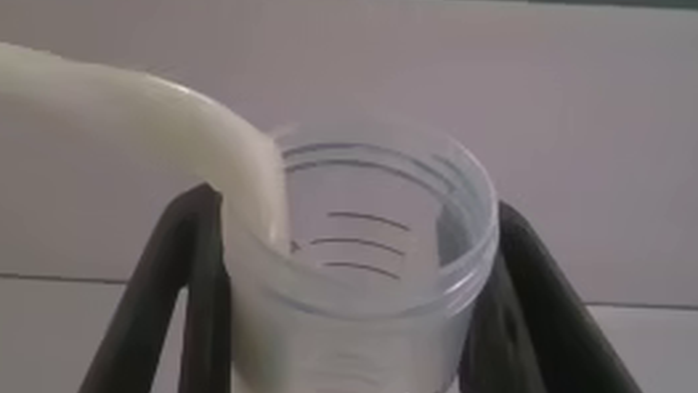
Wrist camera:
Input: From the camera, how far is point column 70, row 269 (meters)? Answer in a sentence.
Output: The camera sees point column 70, row 269 at a depth of 1.09 meters.
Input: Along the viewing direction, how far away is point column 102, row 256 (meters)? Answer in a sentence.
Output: The range from the camera to point column 102, row 256 is 1.10 meters.
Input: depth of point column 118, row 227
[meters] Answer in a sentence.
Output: Relative to the camera, point column 118, row 227 sits at a depth of 1.11 meters.
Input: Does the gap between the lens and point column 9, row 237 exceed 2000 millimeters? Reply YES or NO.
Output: NO
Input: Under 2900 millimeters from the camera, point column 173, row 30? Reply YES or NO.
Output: YES
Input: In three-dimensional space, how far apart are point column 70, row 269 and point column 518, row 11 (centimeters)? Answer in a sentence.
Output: From point column 70, row 269 to point column 518, row 11 it is 70 centimeters.
